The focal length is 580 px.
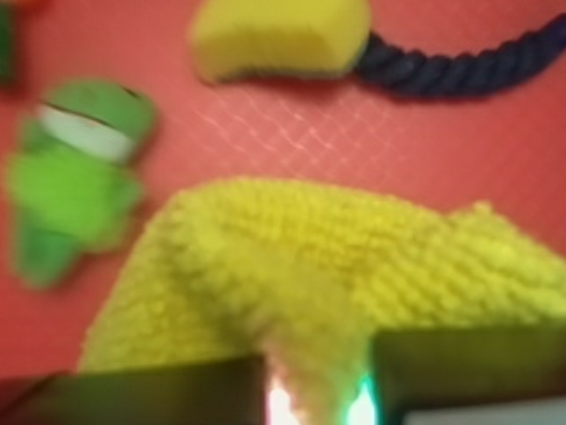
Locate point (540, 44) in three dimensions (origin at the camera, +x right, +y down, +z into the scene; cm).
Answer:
(9.8, -6.5, 21.1)

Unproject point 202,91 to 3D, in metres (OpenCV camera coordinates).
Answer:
(-0.031, -0.047, 0.224)

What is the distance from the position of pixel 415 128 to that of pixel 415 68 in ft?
0.087

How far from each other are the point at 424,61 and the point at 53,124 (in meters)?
0.132

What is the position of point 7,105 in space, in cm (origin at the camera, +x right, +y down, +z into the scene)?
(-10.6, -4.1, 22.4)

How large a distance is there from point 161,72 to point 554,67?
159 millimetres

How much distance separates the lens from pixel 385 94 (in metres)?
0.225

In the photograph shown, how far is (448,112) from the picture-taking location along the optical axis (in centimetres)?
22.5

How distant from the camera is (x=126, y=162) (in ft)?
0.685

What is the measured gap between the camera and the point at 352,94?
225 millimetres

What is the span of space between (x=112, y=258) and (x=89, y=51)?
8.0 cm

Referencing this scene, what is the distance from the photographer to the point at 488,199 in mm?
226

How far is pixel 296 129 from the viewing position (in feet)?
0.737

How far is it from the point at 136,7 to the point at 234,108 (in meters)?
0.055

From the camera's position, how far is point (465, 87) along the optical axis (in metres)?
0.211

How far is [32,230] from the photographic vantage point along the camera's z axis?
0.197 metres

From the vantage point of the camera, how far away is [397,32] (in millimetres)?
225
